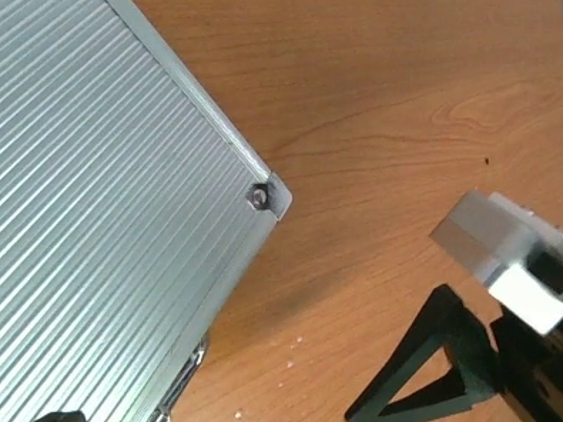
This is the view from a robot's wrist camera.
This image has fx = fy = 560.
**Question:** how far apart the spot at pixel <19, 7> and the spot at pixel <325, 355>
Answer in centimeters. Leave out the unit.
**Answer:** 23.9

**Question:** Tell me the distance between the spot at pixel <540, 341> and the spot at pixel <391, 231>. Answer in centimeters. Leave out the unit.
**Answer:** 17.3

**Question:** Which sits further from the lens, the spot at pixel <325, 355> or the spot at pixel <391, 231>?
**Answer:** spot at pixel <391, 231>

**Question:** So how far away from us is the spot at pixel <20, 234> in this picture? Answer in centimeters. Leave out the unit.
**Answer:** 17.2

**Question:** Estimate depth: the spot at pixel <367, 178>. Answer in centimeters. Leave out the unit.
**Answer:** 37.5

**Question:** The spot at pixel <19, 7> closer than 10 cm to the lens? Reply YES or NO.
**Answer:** NO

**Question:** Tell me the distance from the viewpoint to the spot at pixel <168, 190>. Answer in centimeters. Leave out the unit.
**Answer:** 20.5

